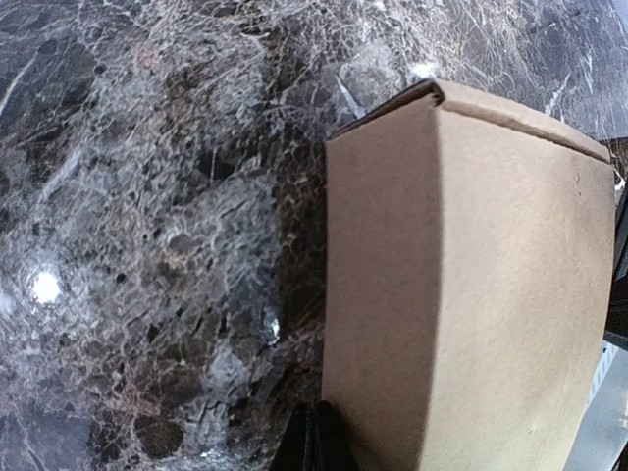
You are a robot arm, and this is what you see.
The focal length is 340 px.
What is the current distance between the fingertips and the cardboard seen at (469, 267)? About 0.064 meters.
